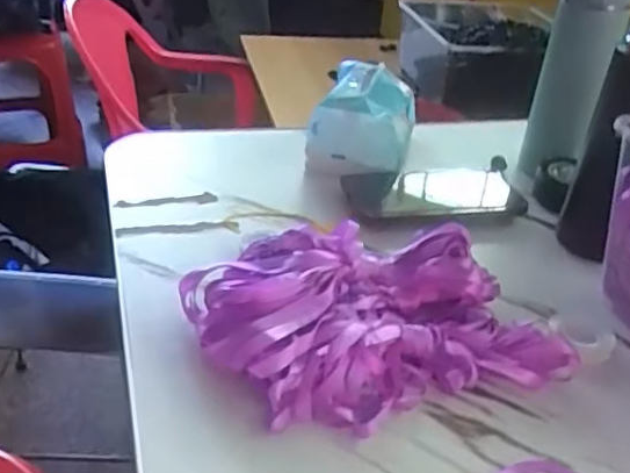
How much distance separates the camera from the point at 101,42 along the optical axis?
1487 mm

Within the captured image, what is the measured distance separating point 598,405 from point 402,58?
1.156 m

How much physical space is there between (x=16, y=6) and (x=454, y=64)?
1.081m

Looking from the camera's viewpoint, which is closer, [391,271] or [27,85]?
[391,271]

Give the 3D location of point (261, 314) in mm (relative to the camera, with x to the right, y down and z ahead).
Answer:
(-35, 51, 471)

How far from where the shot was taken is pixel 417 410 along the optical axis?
0.458 metres

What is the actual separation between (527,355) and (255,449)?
194 millimetres

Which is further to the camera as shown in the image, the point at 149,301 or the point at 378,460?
the point at 149,301

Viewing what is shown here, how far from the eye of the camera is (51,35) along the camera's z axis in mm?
1750

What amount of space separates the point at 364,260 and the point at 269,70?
3.945 ft

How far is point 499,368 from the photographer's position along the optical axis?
19.09 inches

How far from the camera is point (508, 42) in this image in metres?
1.266

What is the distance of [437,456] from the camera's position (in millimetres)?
432

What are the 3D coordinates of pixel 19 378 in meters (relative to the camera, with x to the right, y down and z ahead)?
(-0.575, 0.275, 1.396)

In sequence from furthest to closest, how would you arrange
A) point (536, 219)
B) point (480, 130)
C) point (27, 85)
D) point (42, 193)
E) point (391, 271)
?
1. point (27, 85)
2. point (42, 193)
3. point (480, 130)
4. point (536, 219)
5. point (391, 271)

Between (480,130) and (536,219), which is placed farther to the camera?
(480,130)

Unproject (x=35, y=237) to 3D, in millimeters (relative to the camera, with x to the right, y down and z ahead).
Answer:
(-405, 2, 1039)

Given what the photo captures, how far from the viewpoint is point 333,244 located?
1.737 ft

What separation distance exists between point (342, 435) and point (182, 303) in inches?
6.20

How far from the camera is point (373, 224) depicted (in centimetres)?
64.9

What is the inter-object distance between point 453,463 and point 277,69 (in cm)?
134.2

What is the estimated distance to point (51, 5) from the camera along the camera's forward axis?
5.615ft

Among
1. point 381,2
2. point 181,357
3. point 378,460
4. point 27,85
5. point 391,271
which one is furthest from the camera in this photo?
point 381,2
